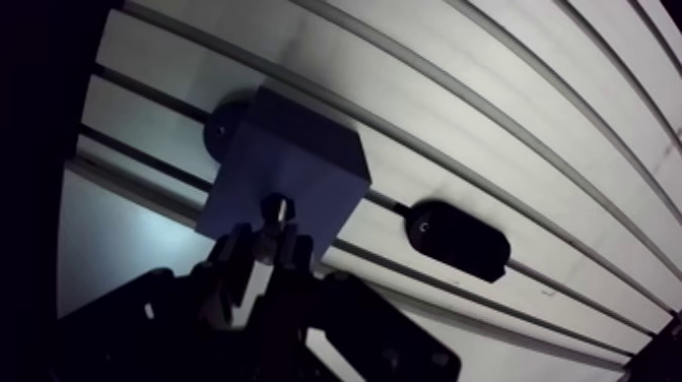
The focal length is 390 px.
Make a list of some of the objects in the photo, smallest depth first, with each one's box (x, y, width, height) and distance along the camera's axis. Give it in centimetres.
1. blue box: [196, 88, 175, 171]; 19.1 cm
2. black plastic part: [261, 193, 34, 32]; 20.1 cm
3. black plastic part: [203, 101, 47, 62]; 24.5 cm
4. black plastic part: [405, 201, 105, 81]; 29.6 cm

